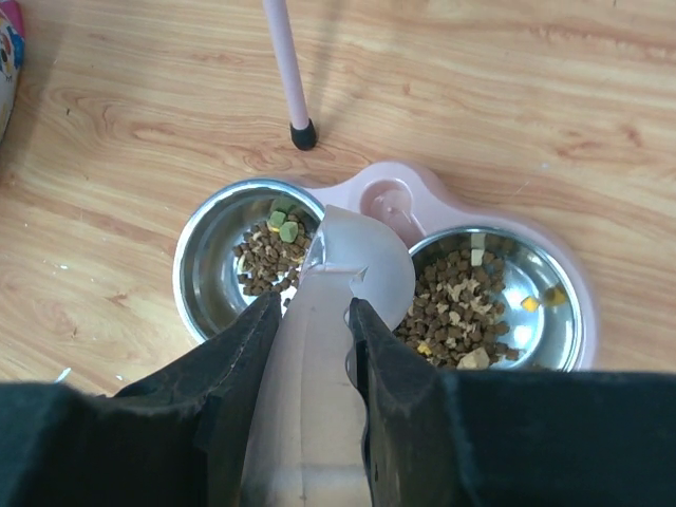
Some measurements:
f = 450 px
depth to the spot at pixel [528, 101]:
328 millimetres
depth to the spot at pixel [282, 190]:
319 millimetres
depth to the spot at pixel [22, 214]:
460 millimetres
